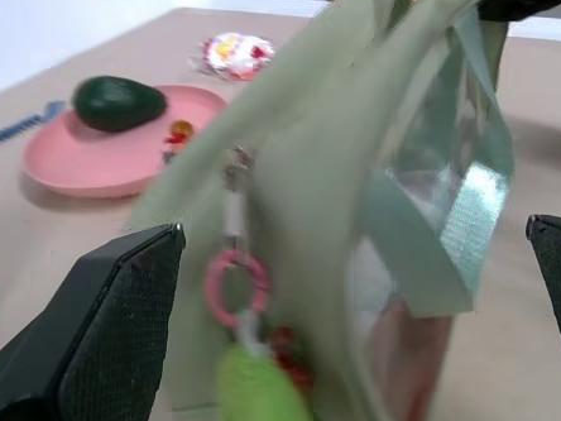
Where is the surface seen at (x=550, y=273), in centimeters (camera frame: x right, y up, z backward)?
(5.2, -1.2, -9.3)

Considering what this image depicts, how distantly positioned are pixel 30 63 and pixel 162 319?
73.4 centimetres

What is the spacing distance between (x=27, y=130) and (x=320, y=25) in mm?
469

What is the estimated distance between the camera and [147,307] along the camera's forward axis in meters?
0.084

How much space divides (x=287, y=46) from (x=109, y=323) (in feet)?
0.479

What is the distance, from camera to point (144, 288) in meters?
0.083

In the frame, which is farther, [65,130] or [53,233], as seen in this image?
[65,130]

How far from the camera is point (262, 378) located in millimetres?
133

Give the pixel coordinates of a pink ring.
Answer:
(238, 282)

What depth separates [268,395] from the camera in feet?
0.427

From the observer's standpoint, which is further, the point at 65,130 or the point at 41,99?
the point at 41,99

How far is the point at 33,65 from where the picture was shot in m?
0.714

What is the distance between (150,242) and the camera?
91 mm

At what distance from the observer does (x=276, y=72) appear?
180 millimetres

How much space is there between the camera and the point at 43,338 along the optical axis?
65 mm

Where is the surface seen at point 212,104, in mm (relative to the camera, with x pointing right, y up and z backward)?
(-69, 110, -519)

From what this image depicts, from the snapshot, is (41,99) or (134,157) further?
(41,99)
